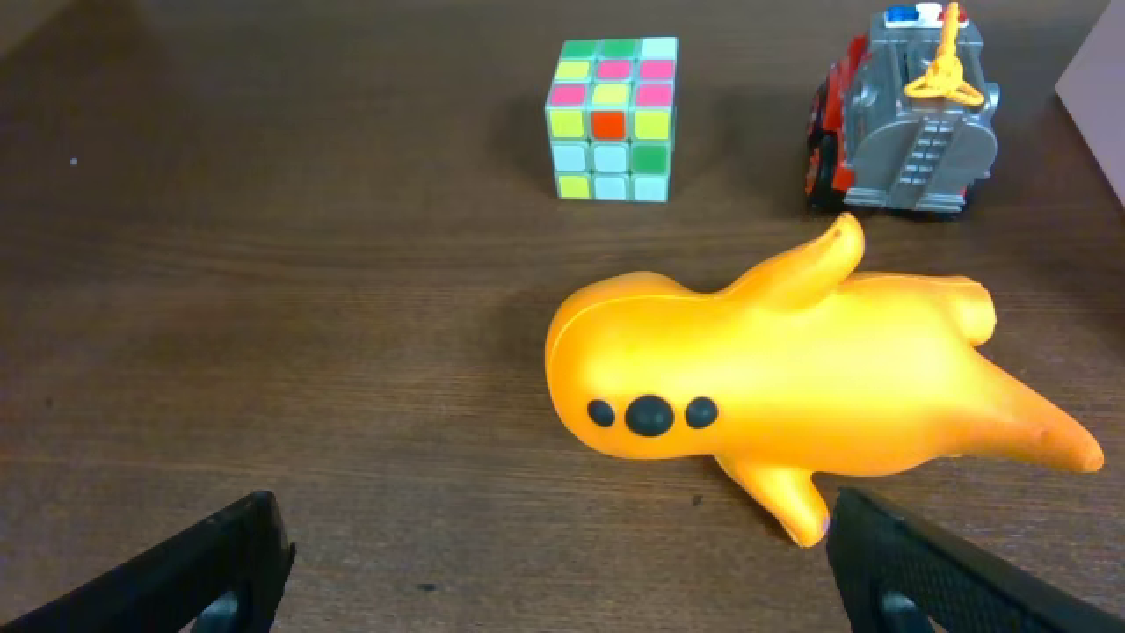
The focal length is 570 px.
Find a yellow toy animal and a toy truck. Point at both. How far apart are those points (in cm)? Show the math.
Yellow toy animal: pixel (791, 377), depth ≈ 16.3 cm
Toy truck: pixel (906, 109), depth ≈ 20.7 cm
Difference across the image ≈ 11.1 cm
Depth difference = 20.7 − 16.3 = 4.4 cm
Straight-line distance = √(difference across the image² + depth difference²) = √(11.1² + 4.4²) = 11.9 cm
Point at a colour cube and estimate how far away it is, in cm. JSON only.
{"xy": [614, 120], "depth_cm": 25.3}
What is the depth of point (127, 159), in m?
0.376
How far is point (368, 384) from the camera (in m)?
0.248
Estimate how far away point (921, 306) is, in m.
0.165
